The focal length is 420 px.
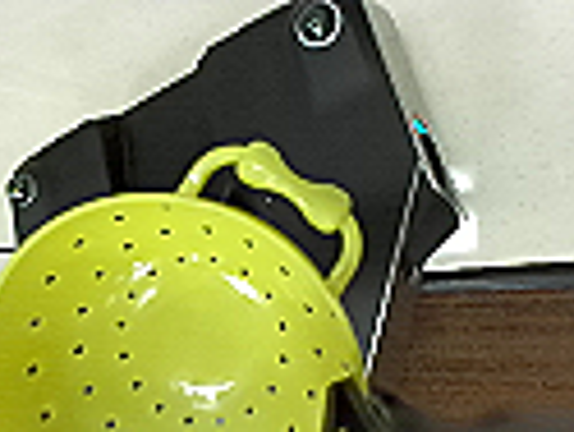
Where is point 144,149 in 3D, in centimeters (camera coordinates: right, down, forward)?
(-21.5, -10.1, 63.0)

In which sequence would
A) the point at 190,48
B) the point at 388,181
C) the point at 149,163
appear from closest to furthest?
1. the point at 388,181
2. the point at 149,163
3. the point at 190,48

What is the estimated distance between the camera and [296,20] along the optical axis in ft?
1.57

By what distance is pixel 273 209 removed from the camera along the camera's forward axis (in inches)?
19.16

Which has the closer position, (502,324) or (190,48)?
(502,324)

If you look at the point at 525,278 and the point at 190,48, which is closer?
the point at 525,278

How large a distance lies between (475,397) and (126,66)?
96.9 centimetres

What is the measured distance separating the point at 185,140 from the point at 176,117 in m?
0.04

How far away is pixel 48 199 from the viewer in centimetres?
64.8

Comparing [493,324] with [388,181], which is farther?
[493,324]

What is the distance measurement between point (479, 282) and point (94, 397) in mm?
669

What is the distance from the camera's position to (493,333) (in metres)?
0.68

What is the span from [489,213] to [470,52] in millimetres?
259

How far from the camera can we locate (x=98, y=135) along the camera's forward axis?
2.020 feet

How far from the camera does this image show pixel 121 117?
2.181 feet

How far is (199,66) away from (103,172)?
0.21m

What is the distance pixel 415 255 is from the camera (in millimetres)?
432

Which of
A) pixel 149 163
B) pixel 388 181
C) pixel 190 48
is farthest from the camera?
pixel 190 48

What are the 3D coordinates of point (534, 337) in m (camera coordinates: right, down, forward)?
(0.396, 0.195, 0.656)

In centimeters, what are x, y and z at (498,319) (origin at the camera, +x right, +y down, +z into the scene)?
(34.9, 17.1, 67.9)

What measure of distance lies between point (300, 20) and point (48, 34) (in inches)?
33.16

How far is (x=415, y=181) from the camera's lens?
415 millimetres

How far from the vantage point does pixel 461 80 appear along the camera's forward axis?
0.66 m
